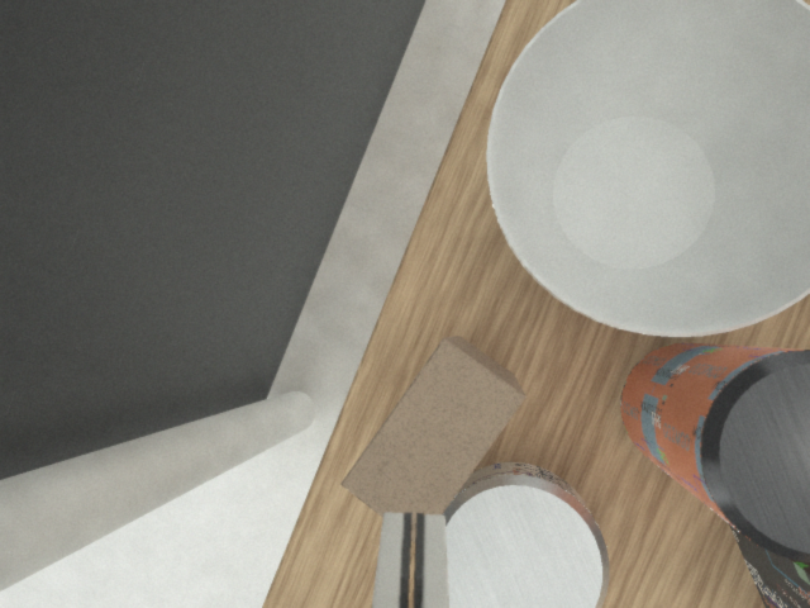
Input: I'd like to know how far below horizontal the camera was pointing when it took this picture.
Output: 81 deg
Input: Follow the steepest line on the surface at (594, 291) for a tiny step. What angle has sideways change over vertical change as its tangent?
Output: 35 deg
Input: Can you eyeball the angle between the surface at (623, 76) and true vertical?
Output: 39 deg
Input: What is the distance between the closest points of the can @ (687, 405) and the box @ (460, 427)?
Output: 2 inches
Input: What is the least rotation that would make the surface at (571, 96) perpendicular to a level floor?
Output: 39 deg
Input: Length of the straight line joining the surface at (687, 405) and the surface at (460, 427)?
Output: 3 inches
